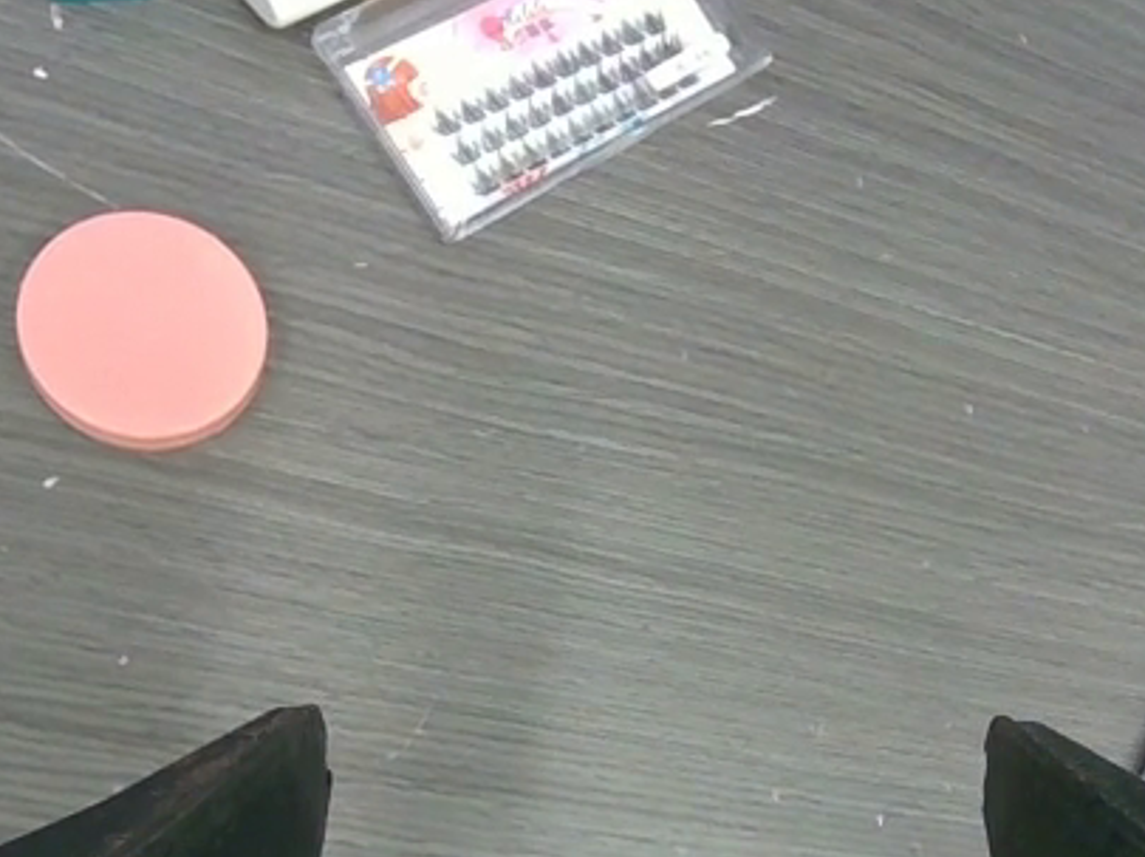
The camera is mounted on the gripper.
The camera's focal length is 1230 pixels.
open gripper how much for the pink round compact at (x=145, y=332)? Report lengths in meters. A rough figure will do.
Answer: 0.05 meters
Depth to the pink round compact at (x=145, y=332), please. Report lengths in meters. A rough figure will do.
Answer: 0.28 meters
